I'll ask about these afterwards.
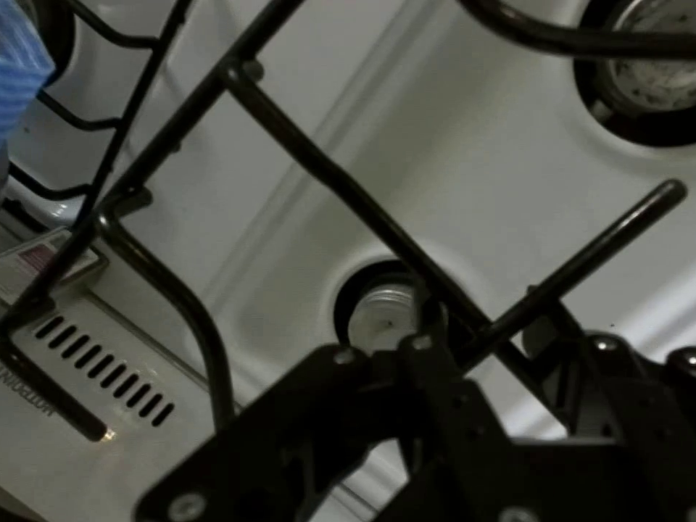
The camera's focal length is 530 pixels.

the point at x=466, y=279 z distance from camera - 13.4 inches
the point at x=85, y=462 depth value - 13.7 inches
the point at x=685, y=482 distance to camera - 2.8 inches
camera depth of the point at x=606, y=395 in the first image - 3.8 inches
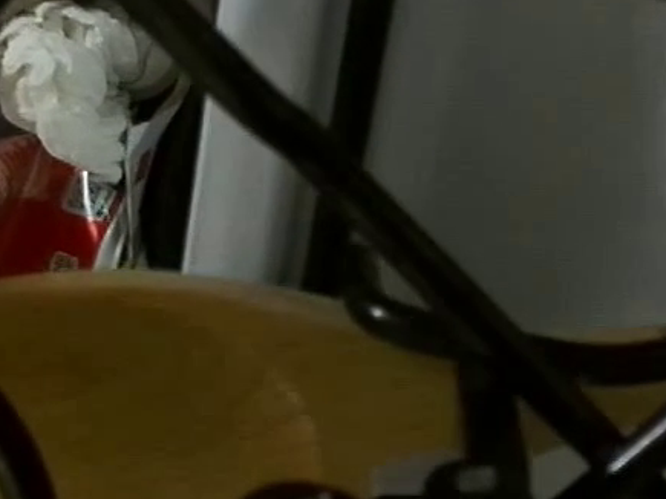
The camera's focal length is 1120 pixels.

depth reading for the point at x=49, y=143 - 18.0 inches
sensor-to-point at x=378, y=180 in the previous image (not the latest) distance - 13.0 inches
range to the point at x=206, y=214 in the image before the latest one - 13.6 inches
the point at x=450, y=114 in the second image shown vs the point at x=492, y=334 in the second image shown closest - the point at x=492, y=334 in the second image shown
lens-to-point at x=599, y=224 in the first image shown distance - 11.9 inches
